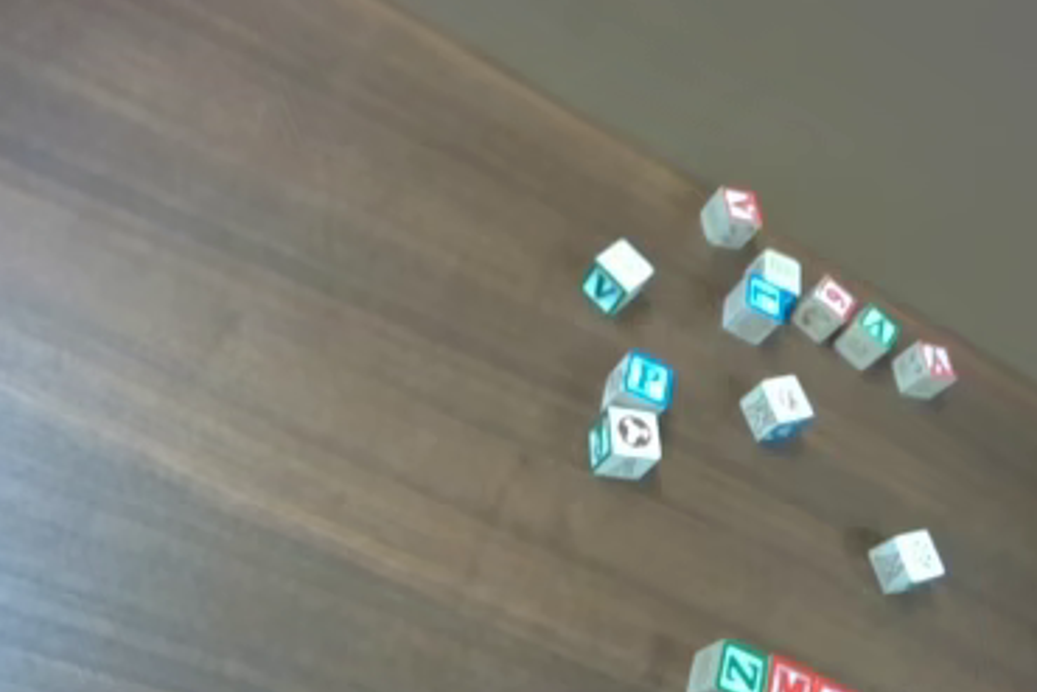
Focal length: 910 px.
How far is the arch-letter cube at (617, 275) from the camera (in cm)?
58.0
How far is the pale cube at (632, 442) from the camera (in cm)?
51.3
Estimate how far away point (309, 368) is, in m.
0.47
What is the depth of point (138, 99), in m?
0.50
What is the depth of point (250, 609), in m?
0.41
